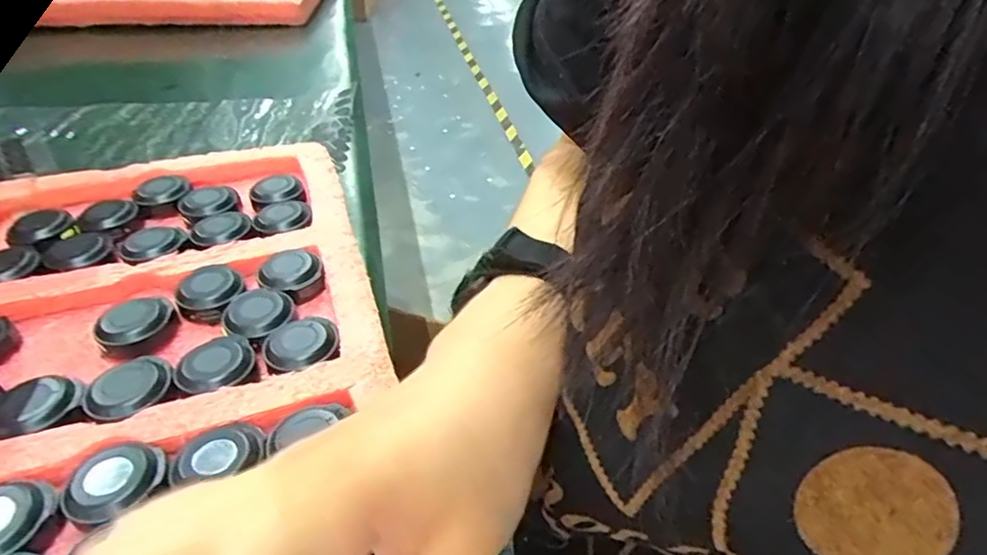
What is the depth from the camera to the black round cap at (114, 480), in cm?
19.6
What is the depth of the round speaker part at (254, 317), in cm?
26.2
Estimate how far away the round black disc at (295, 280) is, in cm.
28.4
